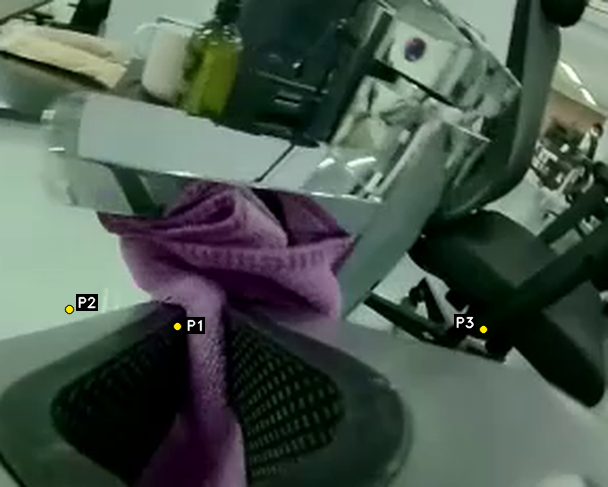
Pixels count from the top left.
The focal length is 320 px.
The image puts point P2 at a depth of 15cm.
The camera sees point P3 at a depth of 59cm.
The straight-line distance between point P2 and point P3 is 64cm.
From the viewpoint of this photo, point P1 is 8cm away.
